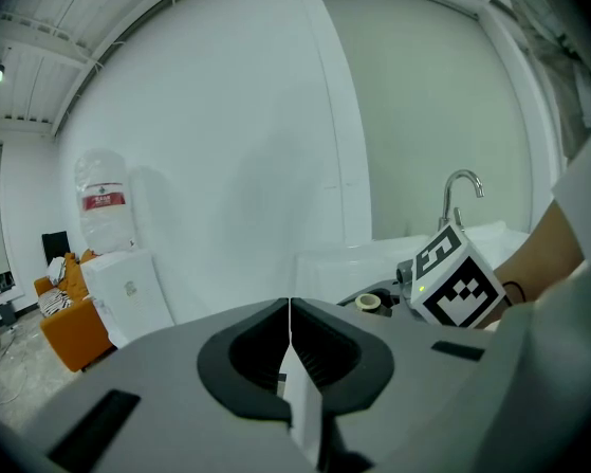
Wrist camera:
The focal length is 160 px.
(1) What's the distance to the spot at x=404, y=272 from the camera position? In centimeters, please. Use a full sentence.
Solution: The range from the camera to the spot at x=404, y=272 is 16.4 centimeters.
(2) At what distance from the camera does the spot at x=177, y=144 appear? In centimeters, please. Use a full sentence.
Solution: The spot at x=177, y=144 lies at roughly 53.2 centimeters from the camera.
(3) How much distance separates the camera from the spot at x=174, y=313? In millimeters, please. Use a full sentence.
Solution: The camera is separated from the spot at x=174, y=313 by 774 millimeters.
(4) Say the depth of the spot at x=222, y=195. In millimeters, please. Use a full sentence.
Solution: In this image, the depth of the spot at x=222, y=195 is roughly 562 millimeters.
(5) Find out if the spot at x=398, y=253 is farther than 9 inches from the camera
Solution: Yep
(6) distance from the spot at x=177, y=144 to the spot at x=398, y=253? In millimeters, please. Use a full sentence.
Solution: Measured point to point, the spot at x=177, y=144 and the spot at x=398, y=253 are 982 millimeters apart.
